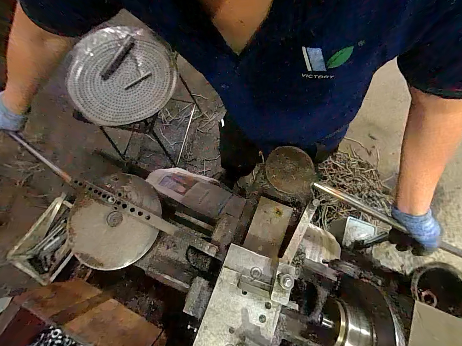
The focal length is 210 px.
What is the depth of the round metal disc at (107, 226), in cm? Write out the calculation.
Edge pixels: (116, 172), (115, 270)
Physical size ≈ 19.7 cm
Size in the image = √((116 − 115)² + (270 − 172)²) = 98 px
Distance from the camera = focal length × physical size ÷ size in the image = 210 × 19.7 ÷ 98 = 42.2 cm
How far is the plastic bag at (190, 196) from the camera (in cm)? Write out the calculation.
Edge pixels: (150, 172), (242, 211)
Physical size ≈ 28.1 cm
Size in the image = √((242 − 150)² + (211 − 172)²) = 100 px
Distance from the camera = focal length × physical size ÷ size in the image = 210 × 28.1 ÷ 100 = 59.0 cm
